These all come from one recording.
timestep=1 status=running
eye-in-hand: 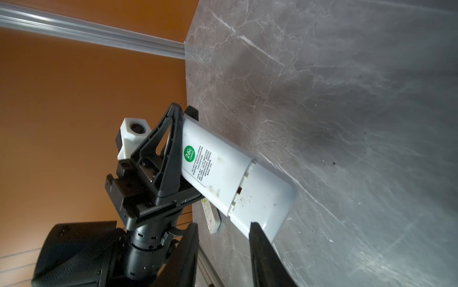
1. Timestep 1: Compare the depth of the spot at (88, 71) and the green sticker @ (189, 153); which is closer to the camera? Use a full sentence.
Weighing the spot at (88, 71) against the green sticker @ (189, 153) for camera distance, the nearer is the green sticker @ (189, 153).
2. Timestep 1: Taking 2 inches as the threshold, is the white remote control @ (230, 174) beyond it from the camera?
Yes
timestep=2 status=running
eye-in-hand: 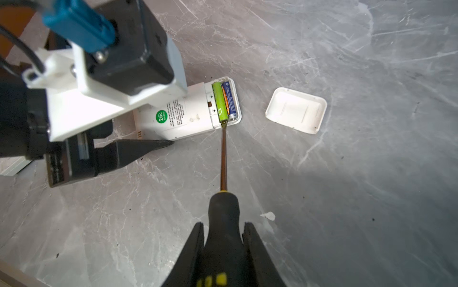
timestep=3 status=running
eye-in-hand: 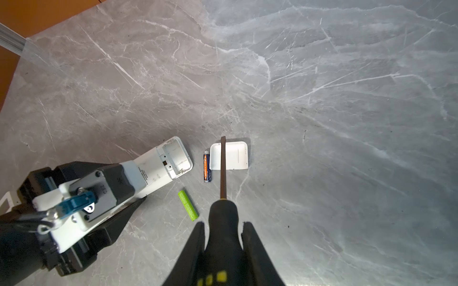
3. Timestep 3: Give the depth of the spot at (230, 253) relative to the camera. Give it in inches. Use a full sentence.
Seen from the camera, the spot at (230, 253) lies at a depth of 2.8 inches.
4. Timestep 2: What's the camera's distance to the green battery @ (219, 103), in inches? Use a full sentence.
The picture puts the green battery @ (219, 103) at a depth of 7.3 inches.
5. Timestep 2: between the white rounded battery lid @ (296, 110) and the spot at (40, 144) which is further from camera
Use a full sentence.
Of the white rounded battery lid @ (296, 110) and the spot at (40, 144), the one with the larger depth is the white rounded battery lid @ (296, 110).
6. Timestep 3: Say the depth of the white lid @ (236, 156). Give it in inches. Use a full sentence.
The distance between the lens and the white lid @ (236, 156) is 9.0 inches.
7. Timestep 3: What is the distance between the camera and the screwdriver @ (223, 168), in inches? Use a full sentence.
Looking through the camera, the screwdriver @ (223, 168) is about 5.8 inches away.
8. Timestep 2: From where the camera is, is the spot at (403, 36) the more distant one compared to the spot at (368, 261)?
Yes
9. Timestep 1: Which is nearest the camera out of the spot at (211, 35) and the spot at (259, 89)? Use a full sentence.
The nearer to the camera, of the spot at (211, 35) and the spot at (259, 89), is the spot at (259, 89).
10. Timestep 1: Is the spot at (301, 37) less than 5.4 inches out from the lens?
No
